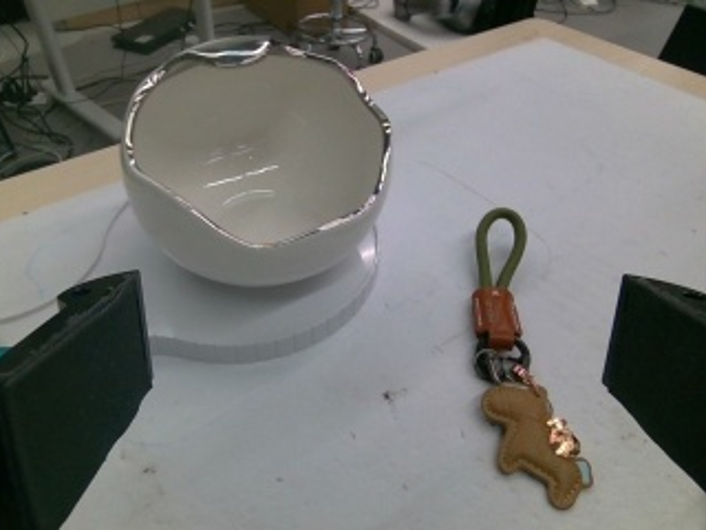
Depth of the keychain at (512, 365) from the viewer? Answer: 24.8 cm
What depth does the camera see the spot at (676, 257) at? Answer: 32.8 cm
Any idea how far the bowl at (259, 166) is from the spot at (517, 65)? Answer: 37.1 cm
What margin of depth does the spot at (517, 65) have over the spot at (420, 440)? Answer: 30.6 cm
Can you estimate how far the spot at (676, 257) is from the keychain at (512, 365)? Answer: 16.6 cm
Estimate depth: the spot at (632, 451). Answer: 22.9 cm
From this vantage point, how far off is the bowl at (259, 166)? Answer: 29.2 cm
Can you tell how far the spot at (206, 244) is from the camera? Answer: 20.9 cm
